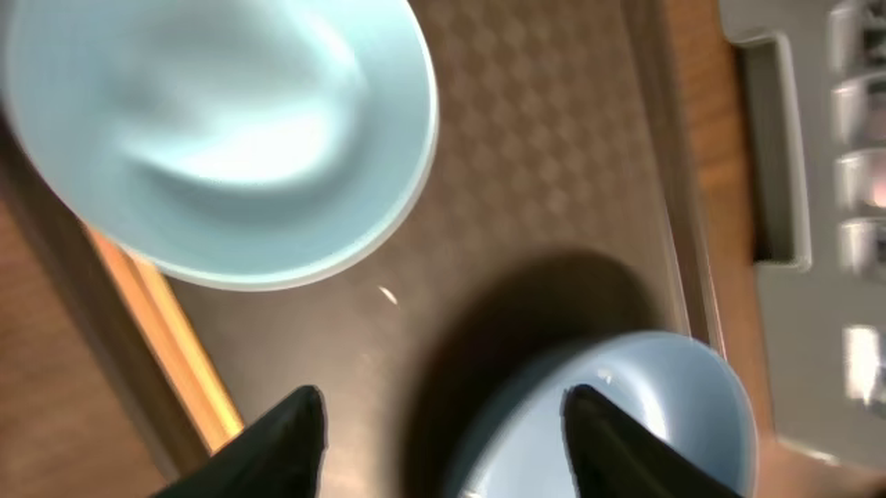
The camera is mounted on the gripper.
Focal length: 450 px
what is distance of the light-blue cup near (223,119) to the camera
Use cm.
Answer:
About 17.6 centimetres.
Relative to the hand, does the light-blue cup near (223,119) fall on the left or right?
Answer:
Left.
In the wrist-mounted camera's frame, is an up or a down shift needed to point at the light-blue cup near (223,119)?
Answer:
Up.
